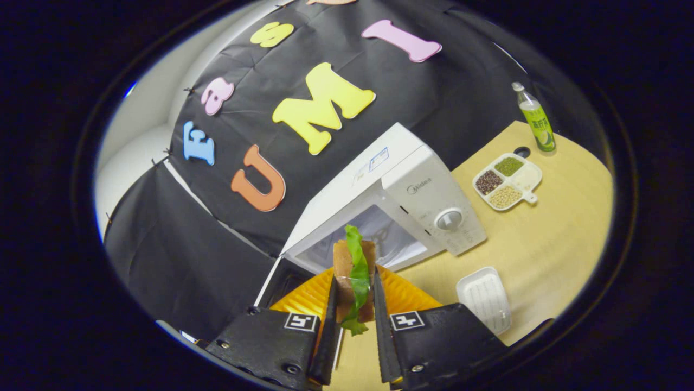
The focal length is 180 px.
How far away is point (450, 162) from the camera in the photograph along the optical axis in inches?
22.59

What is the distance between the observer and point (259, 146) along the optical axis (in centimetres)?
68.8

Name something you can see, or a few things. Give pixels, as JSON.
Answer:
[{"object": "white tray", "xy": [484, 298]}]

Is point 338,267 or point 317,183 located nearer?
point 338,267

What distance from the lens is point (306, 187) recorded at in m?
0.755

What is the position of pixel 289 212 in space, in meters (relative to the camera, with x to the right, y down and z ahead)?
(-0.299, 0.070, 0.839)

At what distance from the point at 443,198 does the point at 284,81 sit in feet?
2.402

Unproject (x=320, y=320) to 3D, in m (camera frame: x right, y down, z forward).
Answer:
(-0.014, 0.068, 0.066)

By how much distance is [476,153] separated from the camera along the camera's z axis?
1.524ft

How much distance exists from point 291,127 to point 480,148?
762 millimetres

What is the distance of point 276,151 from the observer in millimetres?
690

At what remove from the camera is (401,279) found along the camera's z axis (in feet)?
0.374

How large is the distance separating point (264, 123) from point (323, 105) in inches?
11.08

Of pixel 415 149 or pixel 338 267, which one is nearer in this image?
pixel 338 267

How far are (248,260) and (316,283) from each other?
0.801 m

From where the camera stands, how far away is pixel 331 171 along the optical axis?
70.1 centimetres

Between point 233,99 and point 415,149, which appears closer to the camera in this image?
point 415,149

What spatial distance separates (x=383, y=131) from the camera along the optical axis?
0.574 metres
